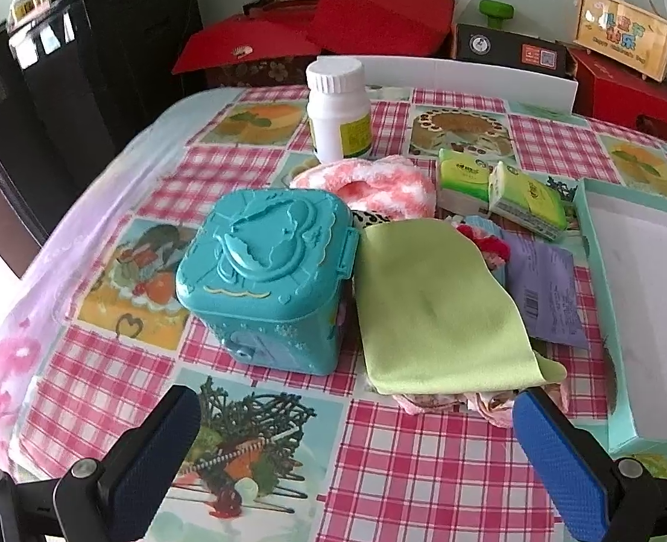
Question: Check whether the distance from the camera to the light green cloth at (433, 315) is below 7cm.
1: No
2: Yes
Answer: 1

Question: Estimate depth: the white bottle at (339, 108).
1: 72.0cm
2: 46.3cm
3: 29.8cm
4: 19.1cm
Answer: 3

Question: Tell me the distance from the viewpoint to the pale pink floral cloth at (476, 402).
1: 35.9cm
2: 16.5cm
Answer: 2

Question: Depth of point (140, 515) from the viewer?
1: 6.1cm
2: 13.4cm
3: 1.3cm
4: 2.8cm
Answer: 1

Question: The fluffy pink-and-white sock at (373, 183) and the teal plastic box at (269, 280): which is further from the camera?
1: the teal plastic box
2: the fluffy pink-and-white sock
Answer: 2

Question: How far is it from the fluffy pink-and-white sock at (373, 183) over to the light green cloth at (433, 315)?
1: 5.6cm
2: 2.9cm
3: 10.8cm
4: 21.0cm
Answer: 3

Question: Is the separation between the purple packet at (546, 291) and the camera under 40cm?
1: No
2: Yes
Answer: 2

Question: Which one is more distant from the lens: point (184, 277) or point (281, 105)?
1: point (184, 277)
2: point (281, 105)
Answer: 2

